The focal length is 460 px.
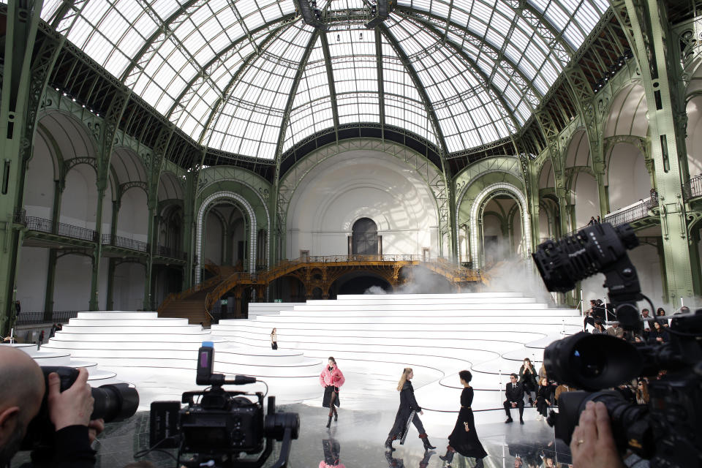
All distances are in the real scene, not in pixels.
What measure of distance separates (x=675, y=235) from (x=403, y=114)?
92.0 feet

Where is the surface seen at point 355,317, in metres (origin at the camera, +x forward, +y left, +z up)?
(23.23, -0.24, -4.20)

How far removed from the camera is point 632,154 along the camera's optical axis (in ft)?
90.3

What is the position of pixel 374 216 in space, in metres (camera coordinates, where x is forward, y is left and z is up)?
(45.97, -2.29, 1.78)

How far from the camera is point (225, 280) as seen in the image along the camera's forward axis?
37.2 metres

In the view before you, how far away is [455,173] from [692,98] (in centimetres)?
2270

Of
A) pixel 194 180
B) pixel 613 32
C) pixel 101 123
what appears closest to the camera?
pixel 613 32

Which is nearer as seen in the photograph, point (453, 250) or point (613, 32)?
point (613, 32)

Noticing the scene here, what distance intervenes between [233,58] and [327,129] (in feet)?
38.4

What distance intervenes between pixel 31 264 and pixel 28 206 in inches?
140

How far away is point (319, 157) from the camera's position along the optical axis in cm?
4516

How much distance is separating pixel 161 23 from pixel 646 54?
2484cm

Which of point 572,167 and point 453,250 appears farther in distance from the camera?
point 453,250

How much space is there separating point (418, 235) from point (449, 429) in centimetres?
3538

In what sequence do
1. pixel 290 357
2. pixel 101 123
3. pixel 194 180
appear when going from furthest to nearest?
pixel 194 180 → pixel 101 123 → pixel 290 357

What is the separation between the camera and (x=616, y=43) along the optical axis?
21266 mm

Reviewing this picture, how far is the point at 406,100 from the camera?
40.4 metres

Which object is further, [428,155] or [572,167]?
[428,155]

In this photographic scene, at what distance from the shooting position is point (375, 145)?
147 ft

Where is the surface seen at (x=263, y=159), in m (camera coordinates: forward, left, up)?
(42.97, 8.11, 6.89)

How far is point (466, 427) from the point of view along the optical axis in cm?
737

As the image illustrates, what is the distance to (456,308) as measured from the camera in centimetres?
2222

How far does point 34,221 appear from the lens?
2769 centimetres
